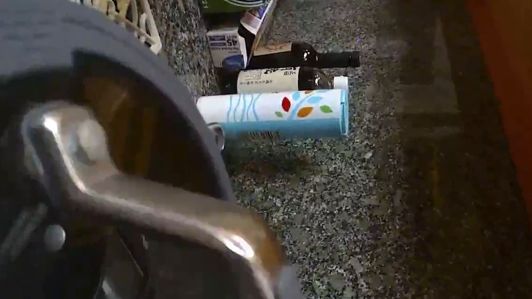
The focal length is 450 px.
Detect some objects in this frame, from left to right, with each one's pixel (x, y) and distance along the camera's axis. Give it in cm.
small dark bottle: [290, 79], 71.5 cm
small dark bottle: [296, 54], 79.3 cm
light blue cylindrical container: [317, 113], 60.6 cm

